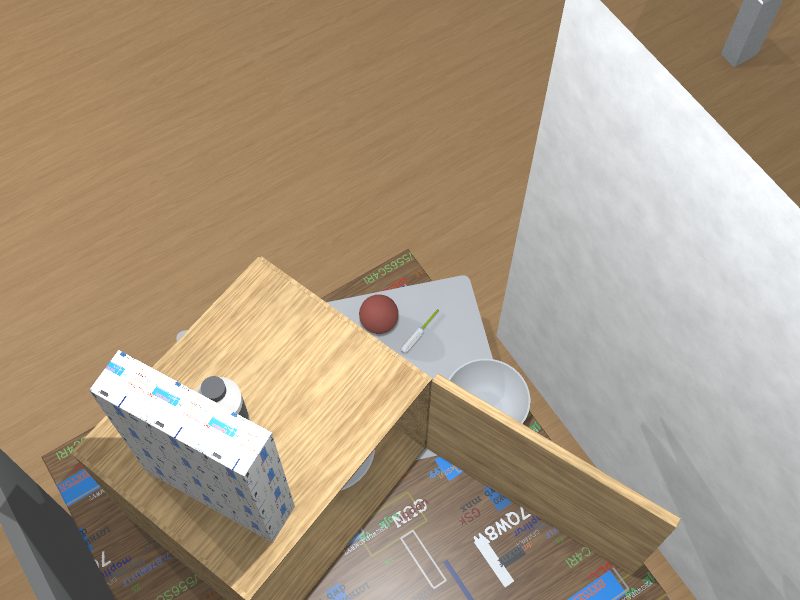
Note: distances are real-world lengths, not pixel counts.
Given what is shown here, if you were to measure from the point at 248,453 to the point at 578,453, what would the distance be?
1.480 meters

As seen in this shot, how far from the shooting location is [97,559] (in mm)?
1612

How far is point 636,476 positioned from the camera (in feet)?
7.327

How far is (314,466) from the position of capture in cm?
137.8

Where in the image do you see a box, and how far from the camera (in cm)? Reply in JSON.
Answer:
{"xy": [196, 445], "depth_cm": 109.2}

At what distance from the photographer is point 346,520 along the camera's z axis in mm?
1633

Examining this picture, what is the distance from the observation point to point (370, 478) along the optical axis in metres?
1.664

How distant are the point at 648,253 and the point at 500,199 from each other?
1.081 metres

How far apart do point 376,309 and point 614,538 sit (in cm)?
52.7

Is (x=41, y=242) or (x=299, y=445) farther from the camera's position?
(x=41, y=242)

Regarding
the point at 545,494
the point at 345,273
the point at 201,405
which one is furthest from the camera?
the point at 345,273

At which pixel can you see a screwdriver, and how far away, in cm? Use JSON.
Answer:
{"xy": [415, 336], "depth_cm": 176.7}

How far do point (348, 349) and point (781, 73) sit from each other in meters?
2.001

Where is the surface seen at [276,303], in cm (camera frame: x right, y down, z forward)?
(-17.5, 0.5, 148.6)

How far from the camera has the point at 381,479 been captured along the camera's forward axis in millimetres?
1663

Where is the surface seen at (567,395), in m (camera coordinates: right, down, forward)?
(0.376, 0.214, 2.350)

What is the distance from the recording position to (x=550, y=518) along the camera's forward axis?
1.609 meters

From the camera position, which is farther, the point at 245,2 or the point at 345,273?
the point at 245,2

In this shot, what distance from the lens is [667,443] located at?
6.583 ft
